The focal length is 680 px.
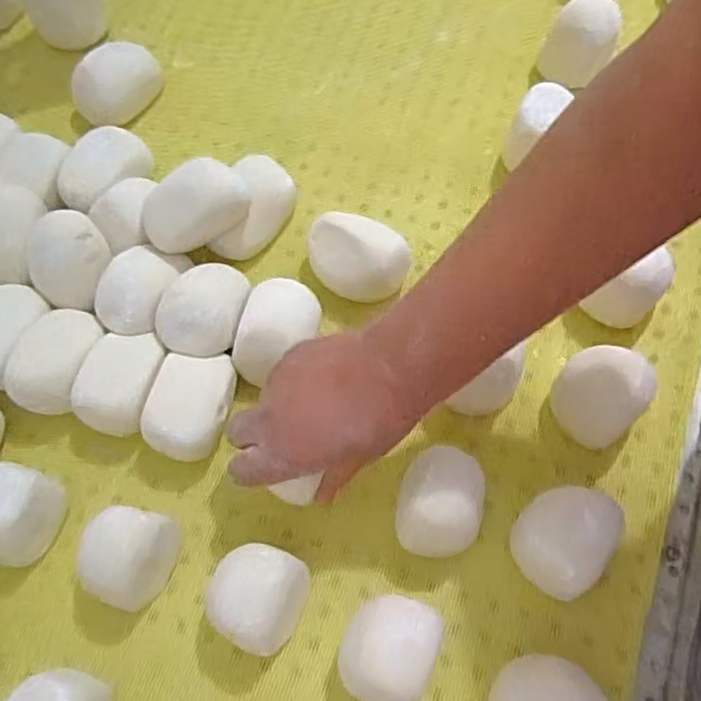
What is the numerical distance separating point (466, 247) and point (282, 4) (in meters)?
0.439

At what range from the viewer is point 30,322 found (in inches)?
18.87

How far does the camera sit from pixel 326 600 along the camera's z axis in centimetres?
43.5

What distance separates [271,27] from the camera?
2.096 feet

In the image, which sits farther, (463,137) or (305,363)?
(463,137)

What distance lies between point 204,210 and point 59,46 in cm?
28.2

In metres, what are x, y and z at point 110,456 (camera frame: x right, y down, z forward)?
(-0.168, 0.075, 0.475)

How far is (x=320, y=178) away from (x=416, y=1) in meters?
0.204

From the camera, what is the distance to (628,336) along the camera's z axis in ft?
1.591

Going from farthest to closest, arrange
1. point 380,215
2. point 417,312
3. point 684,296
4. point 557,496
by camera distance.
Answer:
point 380,215 → point 684,296 → point 557,496 → point 417,312

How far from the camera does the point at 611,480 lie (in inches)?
18.09

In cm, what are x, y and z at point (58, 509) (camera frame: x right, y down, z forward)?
(-18.4, 10.0, 42.6)

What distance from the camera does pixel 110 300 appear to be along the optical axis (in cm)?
46.7

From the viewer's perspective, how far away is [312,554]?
1.474 feet

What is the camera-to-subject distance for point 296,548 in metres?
0.451

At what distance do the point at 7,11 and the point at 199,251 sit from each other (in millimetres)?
331

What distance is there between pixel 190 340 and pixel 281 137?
0.217 meters

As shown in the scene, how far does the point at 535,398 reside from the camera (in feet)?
1.561

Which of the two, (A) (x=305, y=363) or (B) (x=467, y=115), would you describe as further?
(B) (x=467, y=115)

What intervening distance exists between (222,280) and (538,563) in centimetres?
28.5

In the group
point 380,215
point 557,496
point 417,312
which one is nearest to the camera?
point 417,312

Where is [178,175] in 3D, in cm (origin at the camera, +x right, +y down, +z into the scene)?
(-12.1, -12.3, 47.7)

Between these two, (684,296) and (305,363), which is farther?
(684,296)
